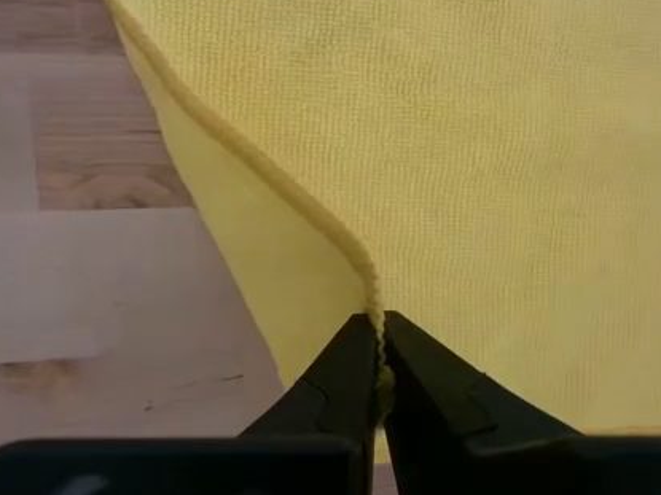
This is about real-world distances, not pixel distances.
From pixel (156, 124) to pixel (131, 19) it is 2.9 cm.
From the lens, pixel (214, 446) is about 3.5 cm away.
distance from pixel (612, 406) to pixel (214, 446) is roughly 19.2 cm
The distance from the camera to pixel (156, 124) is 15.0 cm.
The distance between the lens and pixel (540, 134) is 16.7 cm.
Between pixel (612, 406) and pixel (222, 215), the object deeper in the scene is pixel (612, 406).
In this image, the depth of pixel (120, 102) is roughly 14.7 cm.
